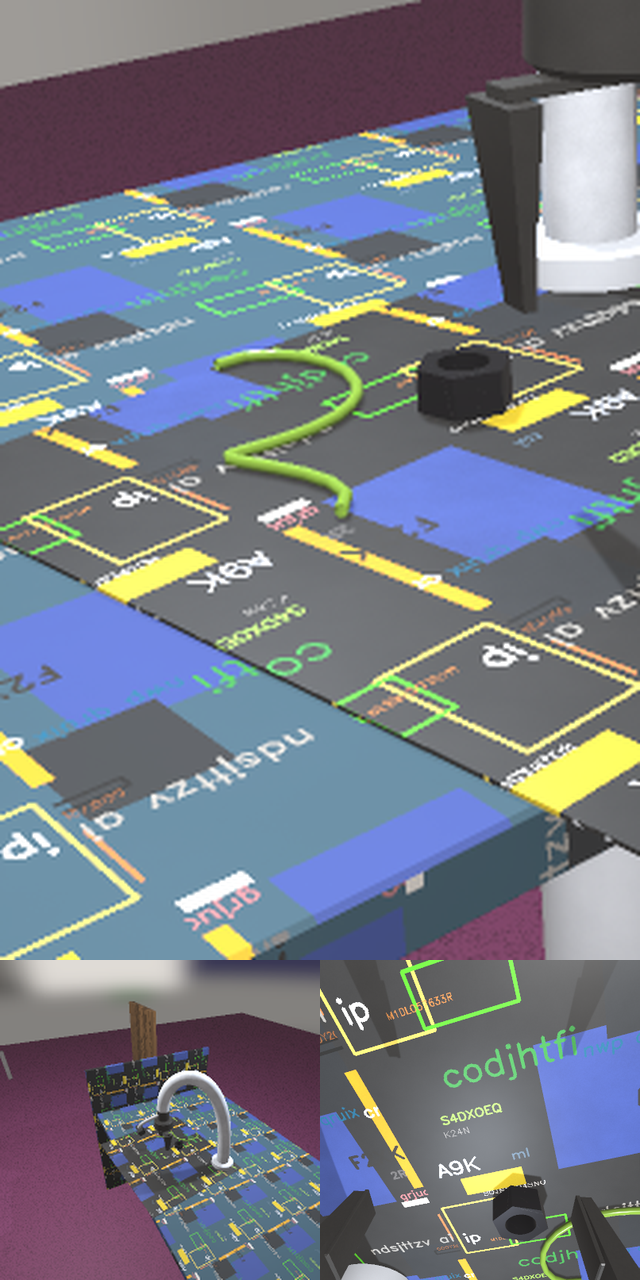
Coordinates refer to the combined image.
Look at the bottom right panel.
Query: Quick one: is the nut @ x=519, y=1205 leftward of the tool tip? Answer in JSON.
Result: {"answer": false}
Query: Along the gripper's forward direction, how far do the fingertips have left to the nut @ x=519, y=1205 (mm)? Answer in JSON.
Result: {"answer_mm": 51}
